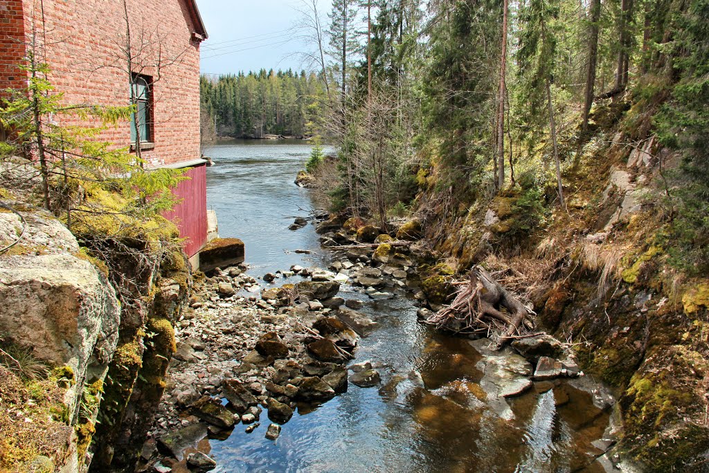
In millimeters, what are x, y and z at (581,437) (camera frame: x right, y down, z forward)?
(3614, 3200, 7715)

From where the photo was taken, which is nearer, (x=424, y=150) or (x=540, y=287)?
(x=540, y=287)

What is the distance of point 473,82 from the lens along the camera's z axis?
683 inches

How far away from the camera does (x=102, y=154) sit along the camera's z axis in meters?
6.42

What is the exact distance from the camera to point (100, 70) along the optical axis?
1033cm

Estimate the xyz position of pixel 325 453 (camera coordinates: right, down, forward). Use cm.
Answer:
(-46, 341, 760)

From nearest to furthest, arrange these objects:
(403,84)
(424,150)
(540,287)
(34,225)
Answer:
(34,225)
(540,287)
(424,150)
(403,84)

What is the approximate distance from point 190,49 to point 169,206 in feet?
30.5

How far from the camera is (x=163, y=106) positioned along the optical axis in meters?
13.4

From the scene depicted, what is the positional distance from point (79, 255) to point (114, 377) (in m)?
1.55

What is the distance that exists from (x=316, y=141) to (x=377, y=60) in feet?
21.2

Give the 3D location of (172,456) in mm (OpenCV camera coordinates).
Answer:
(-2721, 3283, 7219)

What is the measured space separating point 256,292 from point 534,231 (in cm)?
829

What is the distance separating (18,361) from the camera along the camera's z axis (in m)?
3.80

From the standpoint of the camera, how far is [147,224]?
745cm

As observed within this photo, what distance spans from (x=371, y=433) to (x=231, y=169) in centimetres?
3982

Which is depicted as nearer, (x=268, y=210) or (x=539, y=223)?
(x=539, y=223)

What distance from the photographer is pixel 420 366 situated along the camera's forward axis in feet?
33.6

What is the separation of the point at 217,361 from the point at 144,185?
13.9ft

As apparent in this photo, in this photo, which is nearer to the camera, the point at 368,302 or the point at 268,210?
the point at 368,302

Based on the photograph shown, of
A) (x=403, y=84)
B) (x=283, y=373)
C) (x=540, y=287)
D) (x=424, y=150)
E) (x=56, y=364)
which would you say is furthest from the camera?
(x=403, y=84)

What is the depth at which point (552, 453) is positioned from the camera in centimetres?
739

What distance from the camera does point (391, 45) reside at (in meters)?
29.0
